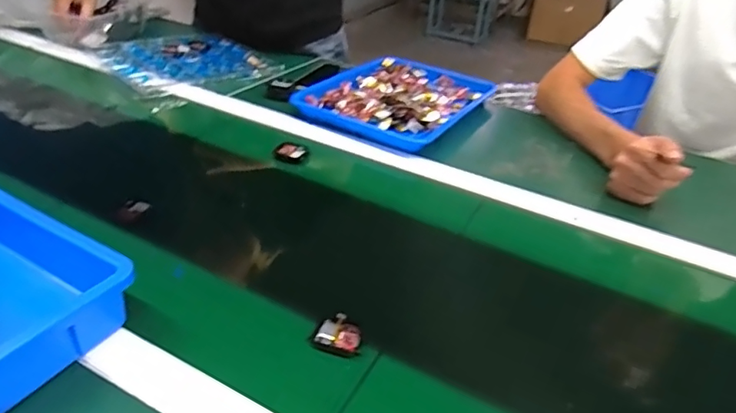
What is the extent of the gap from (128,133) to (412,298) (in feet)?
2.754

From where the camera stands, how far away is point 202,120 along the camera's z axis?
1.336 meters

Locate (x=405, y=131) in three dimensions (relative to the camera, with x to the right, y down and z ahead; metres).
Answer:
(0.056, -0.113, 0.789)

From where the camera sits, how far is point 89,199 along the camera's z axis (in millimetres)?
1395

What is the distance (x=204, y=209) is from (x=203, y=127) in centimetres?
21.7

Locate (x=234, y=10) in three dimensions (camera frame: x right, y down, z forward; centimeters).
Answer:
(-26.0, -38.3, 102.2)

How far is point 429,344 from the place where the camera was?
129.6 centimetres

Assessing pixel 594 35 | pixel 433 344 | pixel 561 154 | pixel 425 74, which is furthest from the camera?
pixel 433 344

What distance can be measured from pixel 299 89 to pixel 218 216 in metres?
0.583

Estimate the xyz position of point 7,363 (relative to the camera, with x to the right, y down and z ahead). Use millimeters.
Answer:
(-243, 106, 352)

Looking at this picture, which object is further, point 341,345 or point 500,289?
point 500,289

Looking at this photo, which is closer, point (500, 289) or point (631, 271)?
point (631, 271)

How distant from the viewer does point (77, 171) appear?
53.51 inches

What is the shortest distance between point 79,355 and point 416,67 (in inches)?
29.52

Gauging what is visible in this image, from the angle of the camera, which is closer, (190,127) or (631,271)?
(631,271)

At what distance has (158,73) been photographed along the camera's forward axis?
88.0 centimetres

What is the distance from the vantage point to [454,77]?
975 millimetres

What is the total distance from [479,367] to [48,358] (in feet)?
3.360

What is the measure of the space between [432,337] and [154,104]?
84.0 cm

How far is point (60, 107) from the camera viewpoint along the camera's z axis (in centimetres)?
112.3

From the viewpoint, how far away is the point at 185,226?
1.357 meters

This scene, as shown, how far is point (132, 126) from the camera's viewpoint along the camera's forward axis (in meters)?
1.321

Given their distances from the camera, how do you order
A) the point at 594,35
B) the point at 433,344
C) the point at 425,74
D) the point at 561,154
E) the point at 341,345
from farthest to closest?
the point at 433,344 → the point at 425,74 → the point at 594,35 → the point at 561,154 → the point at 341,345
